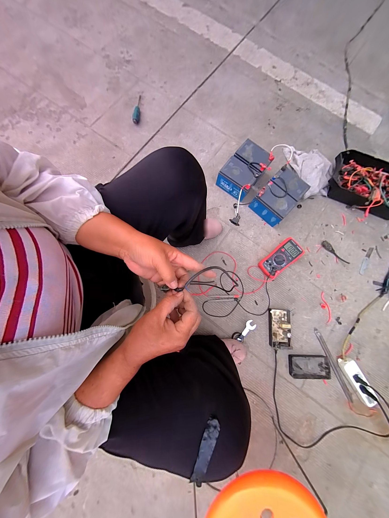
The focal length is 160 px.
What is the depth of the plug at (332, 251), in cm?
74.5
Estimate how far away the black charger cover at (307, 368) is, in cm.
65.5
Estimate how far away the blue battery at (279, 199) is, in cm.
74.2
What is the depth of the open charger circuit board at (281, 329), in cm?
66.5
